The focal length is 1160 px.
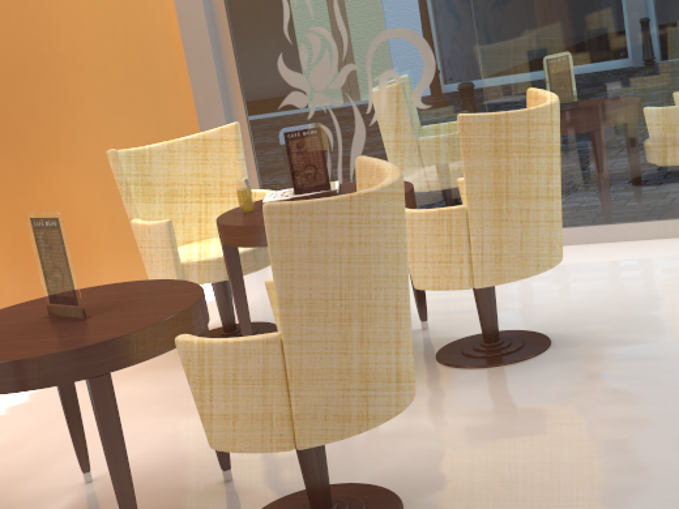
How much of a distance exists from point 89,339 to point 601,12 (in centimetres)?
381

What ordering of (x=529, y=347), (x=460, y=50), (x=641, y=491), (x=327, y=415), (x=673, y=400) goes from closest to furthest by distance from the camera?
1. (x=327, y=415)
2. (x=641, y=491)
3. (x=673, y=400)
4. (x=529, y=347)
5. (x=460, y=50)

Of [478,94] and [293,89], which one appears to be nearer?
[478,94]

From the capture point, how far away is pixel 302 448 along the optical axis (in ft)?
9.94

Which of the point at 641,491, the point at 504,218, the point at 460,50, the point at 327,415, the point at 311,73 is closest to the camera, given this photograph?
the point at 327,415

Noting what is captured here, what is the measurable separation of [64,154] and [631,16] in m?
3.02

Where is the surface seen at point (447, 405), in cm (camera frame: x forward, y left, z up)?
(422, -39, -55)

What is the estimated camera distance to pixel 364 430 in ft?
10.1

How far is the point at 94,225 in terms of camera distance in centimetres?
626

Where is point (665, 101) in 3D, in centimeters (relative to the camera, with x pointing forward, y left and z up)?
(603, -169, 79)

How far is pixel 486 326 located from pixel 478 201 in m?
0.67

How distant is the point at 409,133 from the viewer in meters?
6.71

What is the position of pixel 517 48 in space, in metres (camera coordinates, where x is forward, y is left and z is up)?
(6.31, -0.96, 1.11)

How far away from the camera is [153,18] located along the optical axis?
6866 millimetres

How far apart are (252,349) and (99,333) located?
57 centimetres

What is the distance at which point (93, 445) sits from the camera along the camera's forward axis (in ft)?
14.6

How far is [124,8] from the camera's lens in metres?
6.63

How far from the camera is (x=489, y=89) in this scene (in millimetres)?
6431

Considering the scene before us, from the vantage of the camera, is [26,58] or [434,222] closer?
[434,222]

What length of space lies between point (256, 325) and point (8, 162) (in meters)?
1.46

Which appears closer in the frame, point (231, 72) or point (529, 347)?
point (529, 347)

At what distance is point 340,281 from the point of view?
9.65 ft

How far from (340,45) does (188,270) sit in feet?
6.59
